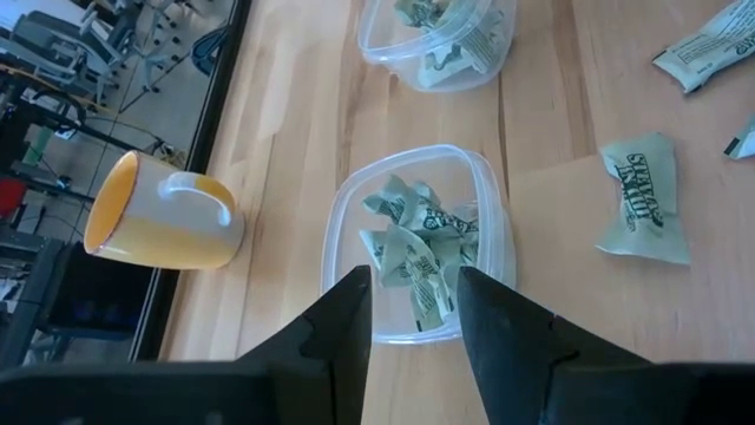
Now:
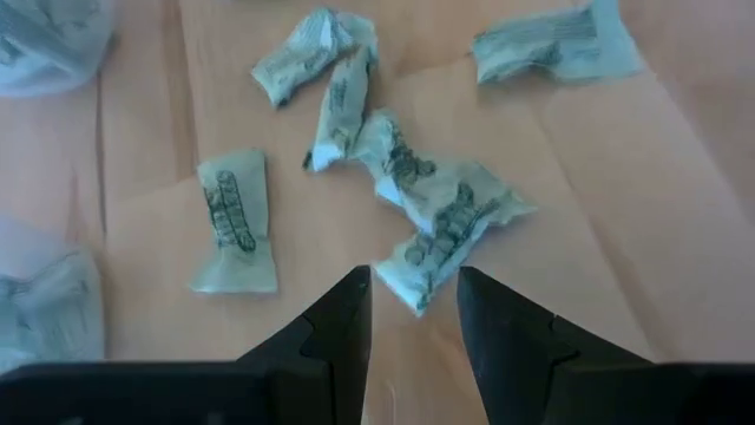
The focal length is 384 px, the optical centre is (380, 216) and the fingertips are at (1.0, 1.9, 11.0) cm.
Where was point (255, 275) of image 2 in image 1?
[665, 247]
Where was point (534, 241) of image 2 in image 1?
out of view
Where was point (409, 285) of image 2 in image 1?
out of view
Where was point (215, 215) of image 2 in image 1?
[629, 191]
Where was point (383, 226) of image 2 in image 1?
out of view
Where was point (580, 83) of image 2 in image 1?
out of view
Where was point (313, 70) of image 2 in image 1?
[744, 54]
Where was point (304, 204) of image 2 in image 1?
[722, 190]
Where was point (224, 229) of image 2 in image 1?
[639, 204]
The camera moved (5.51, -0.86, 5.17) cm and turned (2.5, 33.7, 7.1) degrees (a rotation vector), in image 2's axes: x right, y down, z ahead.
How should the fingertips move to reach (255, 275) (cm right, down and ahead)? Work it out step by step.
Match in image 1: (665, 247)
Lens distortion: small
With the camera's turn undone = (665, 247) rotated by (-2.5, -33.7, -7.1) degrees = (402, 240)
Shift in x = 402 - 255 = 147 px
Pixels from centre = 402 - 380 = 22 px
Depth = (focal length × move right - pixels from centre × move ahead) / shift = (384 × 5.51 - 22 × 5.17) / 147 = (2115.84 - 113.74) / 147 = 2002.1 / 147 = 13.6 cm
Right of the camera = (x - centre x) × depth / focal length = (255 - 380) × 13.6 / 384 = -4.4 cm
Down from the camera = (y - centre y) × depth / focal length = (275 - 216) × 13.6 / 384 = 2.1 cm
From the fingertips = (right, down, depth) - fingertips = (-4.4, 2.1, 13.6) - (1.0, 1.9, 11.0) = (-5.4, 0.2, 2.6) cm
Between the fingers? no
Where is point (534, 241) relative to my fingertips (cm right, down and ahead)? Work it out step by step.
Match in image 1: out of view, so can't triangulate
Depth ≈ 12.6 cm
Right of the camera = (x - centre x) × depth / focal length = (534 - 380) × 12.6 / 384 = 5.1 cm
Down from the camera = (y - centre y) × depth / focal length = (241 - 216) × 12.6 / 384 = 0.8 cm
From the fingertips = (right, down, depth) - fingertips = (5.1, 0.8, 12.6) - (1.0, 1.9, 11.0) = (4.1, -1.1, 1.6) cm
Between the fingers? no
